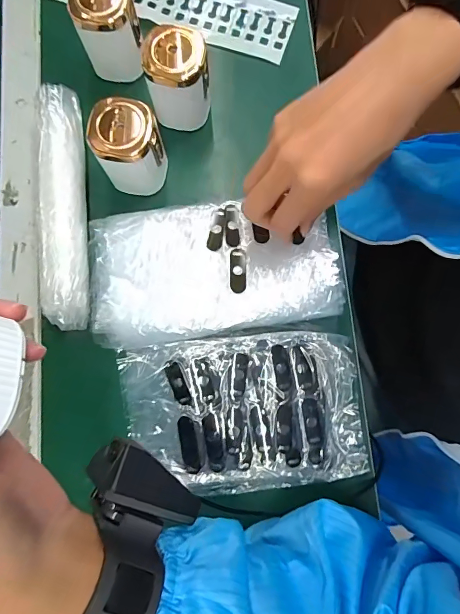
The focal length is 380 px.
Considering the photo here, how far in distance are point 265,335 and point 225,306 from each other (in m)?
0.045

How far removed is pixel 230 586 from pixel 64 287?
25.5cm

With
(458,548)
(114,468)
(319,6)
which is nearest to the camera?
(114,468)

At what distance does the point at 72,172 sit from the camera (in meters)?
0.349

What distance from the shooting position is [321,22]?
1018mm

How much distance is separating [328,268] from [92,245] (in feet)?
0.729

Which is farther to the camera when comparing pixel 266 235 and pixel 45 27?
pixel 45 27

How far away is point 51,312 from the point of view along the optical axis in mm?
332

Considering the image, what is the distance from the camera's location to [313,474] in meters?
0.335

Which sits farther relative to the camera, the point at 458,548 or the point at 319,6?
the point at 319,6

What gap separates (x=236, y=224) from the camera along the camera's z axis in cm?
34.9

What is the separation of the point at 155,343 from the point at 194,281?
0.212 feet

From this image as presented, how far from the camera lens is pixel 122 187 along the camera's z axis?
37.8 cm

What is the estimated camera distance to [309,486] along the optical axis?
1.105 ft

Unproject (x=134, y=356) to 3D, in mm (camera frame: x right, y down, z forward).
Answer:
(-85, 44, 338)

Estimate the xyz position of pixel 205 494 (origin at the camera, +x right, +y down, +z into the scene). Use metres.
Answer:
(-0.021, 0.162, 0.328)

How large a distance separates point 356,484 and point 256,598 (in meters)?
0.157

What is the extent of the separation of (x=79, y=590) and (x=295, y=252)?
28.1cm

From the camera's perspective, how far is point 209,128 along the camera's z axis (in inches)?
15.60

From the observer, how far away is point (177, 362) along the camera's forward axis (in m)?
0.334

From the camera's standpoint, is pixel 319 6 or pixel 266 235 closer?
pixel 266 235

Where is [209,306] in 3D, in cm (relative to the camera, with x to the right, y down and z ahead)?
(-1.8, -0.1, 33.4)

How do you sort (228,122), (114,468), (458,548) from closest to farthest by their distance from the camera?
(114,468) → (458,548) → (228,122)
